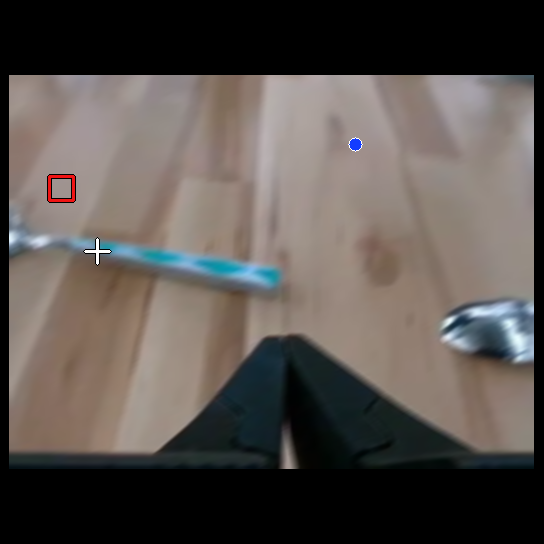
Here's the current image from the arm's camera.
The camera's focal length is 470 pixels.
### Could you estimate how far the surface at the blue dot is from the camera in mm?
Roughly 314 millimeters.

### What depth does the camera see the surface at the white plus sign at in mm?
Depth: 218 millimeters.

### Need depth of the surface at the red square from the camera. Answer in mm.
Roughly 260 millimeters from the viewpoint.

